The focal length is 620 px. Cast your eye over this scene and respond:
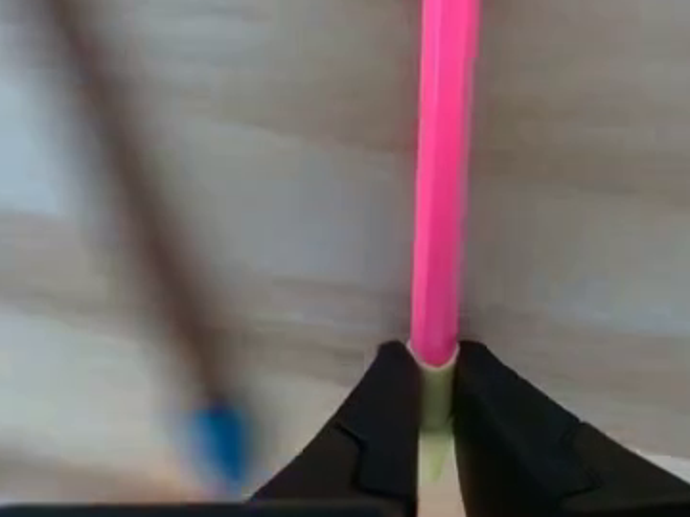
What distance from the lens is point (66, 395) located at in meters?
0.136

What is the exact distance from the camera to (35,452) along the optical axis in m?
0.145

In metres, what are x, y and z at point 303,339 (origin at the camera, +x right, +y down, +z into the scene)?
(-0.008, 0.016, 0.120)

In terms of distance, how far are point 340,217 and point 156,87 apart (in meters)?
0.037

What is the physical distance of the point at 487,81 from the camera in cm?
9.4

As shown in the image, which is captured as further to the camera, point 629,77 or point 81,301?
point 81,301

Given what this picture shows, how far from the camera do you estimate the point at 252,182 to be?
0.352ft

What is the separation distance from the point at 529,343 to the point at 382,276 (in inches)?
1.17

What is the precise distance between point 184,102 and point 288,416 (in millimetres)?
65

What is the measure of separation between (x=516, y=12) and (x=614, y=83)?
18 millimetres

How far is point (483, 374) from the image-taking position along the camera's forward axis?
89 millimetres

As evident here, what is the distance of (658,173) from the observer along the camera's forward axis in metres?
0.095

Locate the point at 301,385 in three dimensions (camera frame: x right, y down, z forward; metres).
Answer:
(-0.008, 0.025, 0.124)

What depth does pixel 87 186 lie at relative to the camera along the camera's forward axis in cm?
11.3

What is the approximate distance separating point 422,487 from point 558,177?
7.1cm

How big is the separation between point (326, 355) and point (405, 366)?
3.0 cm

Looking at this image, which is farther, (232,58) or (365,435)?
(232,58)

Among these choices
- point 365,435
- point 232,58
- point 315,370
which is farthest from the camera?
point 315,370

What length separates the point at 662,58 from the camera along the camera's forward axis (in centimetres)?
8.8

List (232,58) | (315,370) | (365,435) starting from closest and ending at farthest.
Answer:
1. (365,435)
2. (232,58)
3. (315,370)

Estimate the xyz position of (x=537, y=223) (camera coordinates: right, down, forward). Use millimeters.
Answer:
(32, -6, 102)

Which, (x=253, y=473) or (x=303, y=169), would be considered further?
(x=253, y=473)

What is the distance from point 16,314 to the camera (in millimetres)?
128
